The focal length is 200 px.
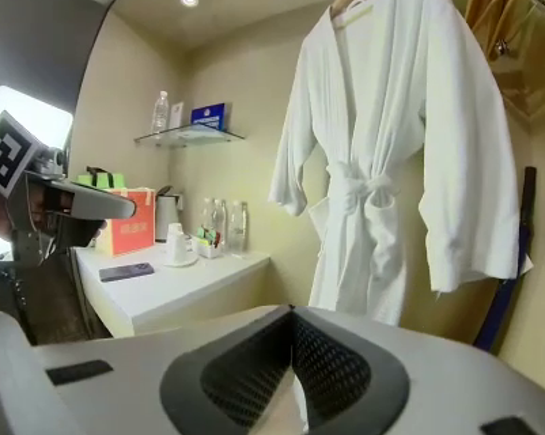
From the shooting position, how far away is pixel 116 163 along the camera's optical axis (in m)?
0.899

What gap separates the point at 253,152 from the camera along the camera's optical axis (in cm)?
85.8

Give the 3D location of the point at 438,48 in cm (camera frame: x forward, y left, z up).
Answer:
(20.0, -25.5, 26.3)

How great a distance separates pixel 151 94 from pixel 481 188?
4.583ft

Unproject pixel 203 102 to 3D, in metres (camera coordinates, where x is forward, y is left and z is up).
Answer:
(1.007, 0.389, 0.617)

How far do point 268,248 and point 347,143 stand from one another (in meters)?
0.579

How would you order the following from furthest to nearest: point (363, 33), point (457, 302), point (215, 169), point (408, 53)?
point (215, 169), point (457, 302), point (363, 33), point (408, 53)

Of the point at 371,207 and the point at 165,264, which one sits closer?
the point at 371,207

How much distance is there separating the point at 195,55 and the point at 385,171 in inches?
53.60

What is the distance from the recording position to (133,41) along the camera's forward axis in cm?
79.0

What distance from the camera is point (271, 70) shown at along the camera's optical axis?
0.780 m

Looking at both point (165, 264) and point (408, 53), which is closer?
point (408, 53)

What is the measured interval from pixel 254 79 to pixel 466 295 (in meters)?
1.195

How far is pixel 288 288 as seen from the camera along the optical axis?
827 mm

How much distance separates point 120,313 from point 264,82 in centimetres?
96.4

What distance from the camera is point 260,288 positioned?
0.836 m

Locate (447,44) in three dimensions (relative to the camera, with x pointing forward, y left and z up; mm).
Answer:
(181, -257, 258)

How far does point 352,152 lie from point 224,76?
0.910 m

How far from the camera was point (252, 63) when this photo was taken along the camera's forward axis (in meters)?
0.830

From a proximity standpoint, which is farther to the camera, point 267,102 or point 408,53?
point 267,102

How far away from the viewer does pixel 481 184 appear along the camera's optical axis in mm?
187

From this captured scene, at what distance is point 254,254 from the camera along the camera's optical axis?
861 millimetres

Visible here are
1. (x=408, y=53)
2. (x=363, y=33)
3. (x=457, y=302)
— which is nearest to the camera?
(x=408, y=53)
